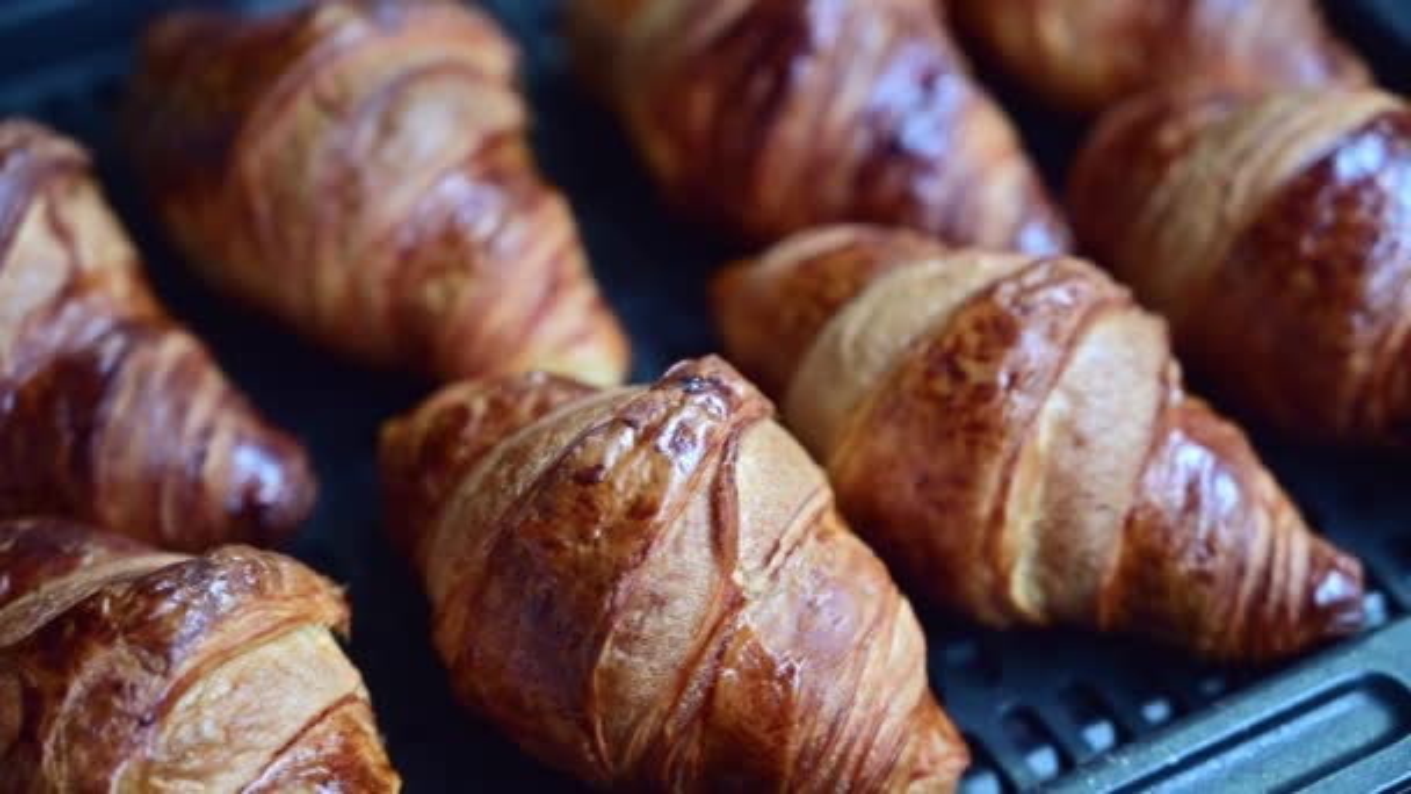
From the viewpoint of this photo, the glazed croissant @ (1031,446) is 42.5cm away.
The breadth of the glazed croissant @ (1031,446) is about 5.8cm.
